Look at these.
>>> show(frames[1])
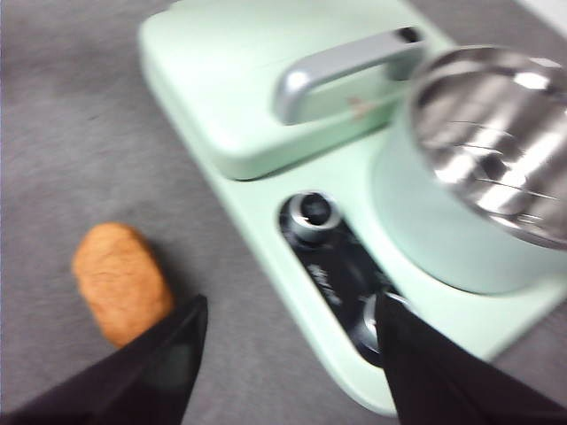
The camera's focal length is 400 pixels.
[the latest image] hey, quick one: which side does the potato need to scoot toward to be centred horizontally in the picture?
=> right
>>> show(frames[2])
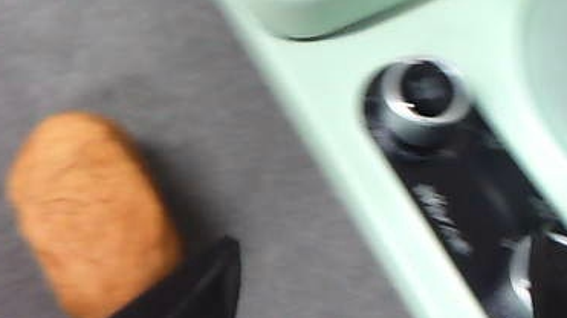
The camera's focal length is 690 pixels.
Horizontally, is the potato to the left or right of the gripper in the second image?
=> left
